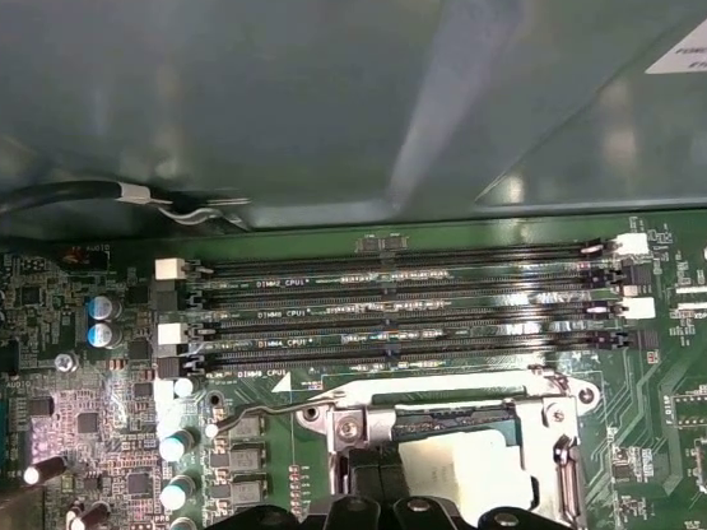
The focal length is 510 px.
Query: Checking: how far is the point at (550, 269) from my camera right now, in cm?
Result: ~17.5 centimeters
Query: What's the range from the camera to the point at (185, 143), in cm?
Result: ~10.5 centimeters
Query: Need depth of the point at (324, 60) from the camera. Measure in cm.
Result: ~7.5 centimeters
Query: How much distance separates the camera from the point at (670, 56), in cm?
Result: ~7.4 centimeters
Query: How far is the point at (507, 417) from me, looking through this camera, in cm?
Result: ~16.6 centimeters
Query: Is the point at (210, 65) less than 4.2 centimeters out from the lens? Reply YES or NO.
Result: NO
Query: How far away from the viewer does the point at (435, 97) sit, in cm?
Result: ~8.8 centimeters
